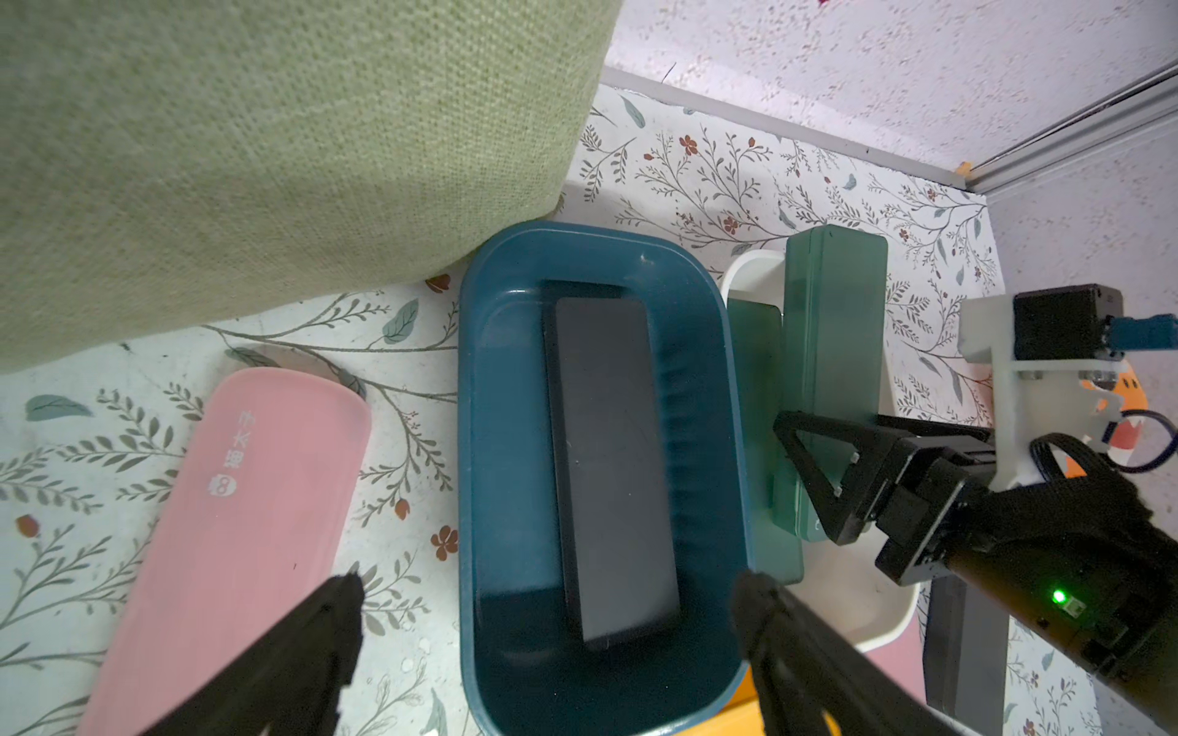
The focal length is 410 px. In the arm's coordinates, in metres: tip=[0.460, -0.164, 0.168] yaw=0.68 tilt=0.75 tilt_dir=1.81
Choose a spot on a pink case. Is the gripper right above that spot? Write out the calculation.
Pink case: at (243, 545)
Spot straight below the gripper: (479, 527)
Gap right in the image: about -0.104 m
Gap up in the image: about -0.010 m
Image right, in the arm's axes = (cos(yaw), sin(yaw)) = (cos(0.68), sin(0.68)) = (0.778, 0.629)
Image up, in the arm's axes = (-sin(yaw), cos(yaw)) = (-0.629, 0.778)
Move = gap right * image right + gap up * image up = -0.104 * (0.778, 0.629) + (-0.010) * (-0.629, 0.778) = (-0.075, -0.073) m
Goal = tip + move = (0.460, -0.164) + (-0.075, -0.073) = (0.385, -0.237) m
Length of the move = sqrt((-0.075)^2 + (-0.073)^2) = 0.105 m
Lined up (within 0.02 m)? 0.105 >= 0.02, so no
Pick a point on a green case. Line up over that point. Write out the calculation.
Green case: at (836, 259)
Spot straight below the gripper: (479, 527)
Gap right in the image: about 0.222 m
Gap up in the image: about 0.146 m
Image right, in the arm's axes = (cos(yaw), sin(yaw)) = (cos(0.68), sin(0.68)) = (0.778, 0.629)
Image up, in the arm's axes = (-sin(yaw), cos(yaw)) = (-0.629, 0.778)
Move = gap right * image right + gap up * image up = 0.222 * (0.778, 0.629) + 0.146 * (-0.629, 0.778) = (0.081, 0.253) m
Goal = tip + move = (0.460, -0.164) + (0.081, 0.253) = (0.541, 0.089) m
Length of the move = sqrt(0.081^2 + 0.253^2) = 0.266 m
Lined up before moving (within 0.02 m)? 0.266 >= 0.02, so no
